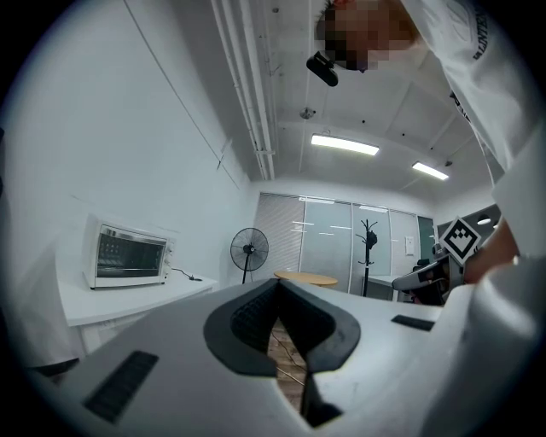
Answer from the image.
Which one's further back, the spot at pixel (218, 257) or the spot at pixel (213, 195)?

the spot at pixel (218, 257)

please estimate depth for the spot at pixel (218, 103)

1.33 m

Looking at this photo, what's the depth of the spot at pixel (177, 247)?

1.10 m

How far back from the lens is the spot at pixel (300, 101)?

1.94 m

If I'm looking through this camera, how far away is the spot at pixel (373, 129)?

2.03 m

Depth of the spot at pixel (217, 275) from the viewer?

1.92 m

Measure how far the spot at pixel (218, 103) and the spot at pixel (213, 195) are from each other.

1.29 m

